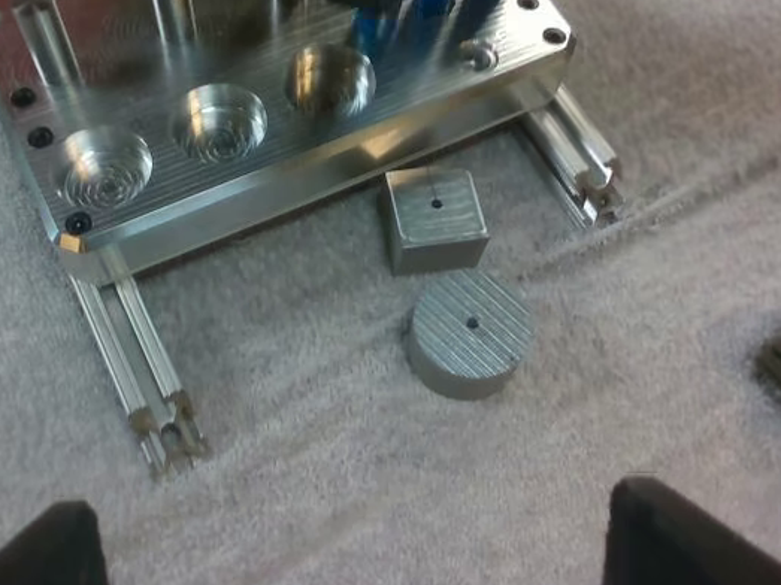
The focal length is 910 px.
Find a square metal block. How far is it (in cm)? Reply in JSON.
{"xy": [438, 232], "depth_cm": 39.5}
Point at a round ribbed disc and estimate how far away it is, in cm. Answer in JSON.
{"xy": [471, 333], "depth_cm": 37.4}
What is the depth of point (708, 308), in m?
0.41
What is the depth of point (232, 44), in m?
0.40
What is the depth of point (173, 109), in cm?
38.8
